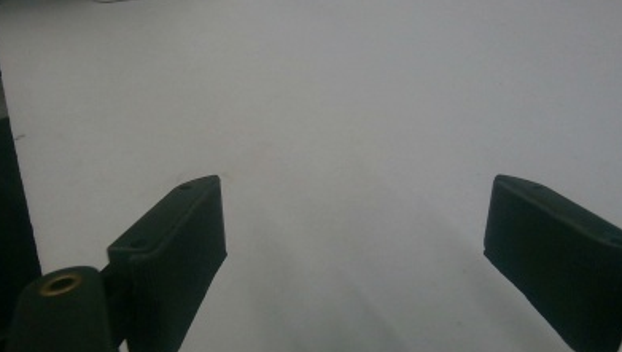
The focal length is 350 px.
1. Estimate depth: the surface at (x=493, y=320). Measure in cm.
13.4 centimeters
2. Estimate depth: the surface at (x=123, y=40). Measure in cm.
26.2 centimeters
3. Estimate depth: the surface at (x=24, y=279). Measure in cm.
14.3 centimeters
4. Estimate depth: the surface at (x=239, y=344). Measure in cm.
12.9 centimeters
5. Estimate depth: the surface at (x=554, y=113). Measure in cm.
21.4 centimeters
